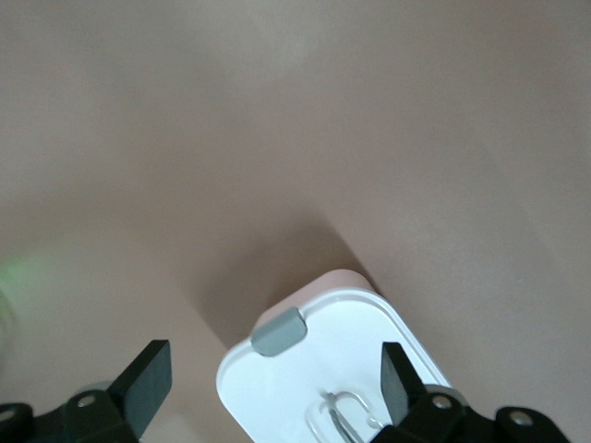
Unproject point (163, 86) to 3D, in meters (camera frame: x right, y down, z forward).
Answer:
(-0.184, -0.191, 0.488)

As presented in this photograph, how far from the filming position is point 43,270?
56.5cm

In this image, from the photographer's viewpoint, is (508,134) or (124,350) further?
(124,350)

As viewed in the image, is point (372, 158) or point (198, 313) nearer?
point (372, 158)

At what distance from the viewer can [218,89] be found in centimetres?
48.4

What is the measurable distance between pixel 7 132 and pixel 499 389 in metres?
0.84

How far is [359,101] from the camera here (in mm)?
477

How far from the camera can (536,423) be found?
92 millimetres

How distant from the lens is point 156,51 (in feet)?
1.57

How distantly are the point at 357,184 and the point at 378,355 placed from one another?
0.752 feet

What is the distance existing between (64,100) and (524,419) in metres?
0.61

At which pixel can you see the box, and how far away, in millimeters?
[355,354], 392 millimeters

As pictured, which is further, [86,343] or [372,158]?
[86,343]

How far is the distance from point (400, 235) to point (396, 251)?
0.02m

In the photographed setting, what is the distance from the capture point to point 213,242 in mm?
535

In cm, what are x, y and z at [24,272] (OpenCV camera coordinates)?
(-43.9, 7.6, 56.8)

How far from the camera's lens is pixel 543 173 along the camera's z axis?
1.585ft

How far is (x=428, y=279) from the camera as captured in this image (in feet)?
1.73
